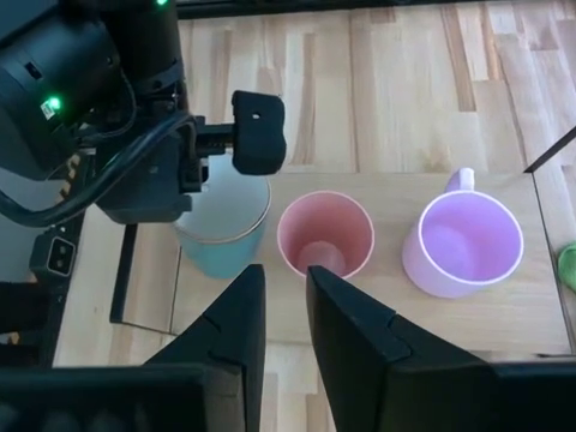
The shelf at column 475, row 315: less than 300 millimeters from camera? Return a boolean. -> false
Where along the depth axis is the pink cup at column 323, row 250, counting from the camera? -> 43.1 centimeters
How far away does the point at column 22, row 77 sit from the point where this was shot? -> 13.4 centimeters
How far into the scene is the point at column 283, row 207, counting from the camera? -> 46.5 centimeters
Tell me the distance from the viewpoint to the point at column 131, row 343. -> 45.3 centimeters
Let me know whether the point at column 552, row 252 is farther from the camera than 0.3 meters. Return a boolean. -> true
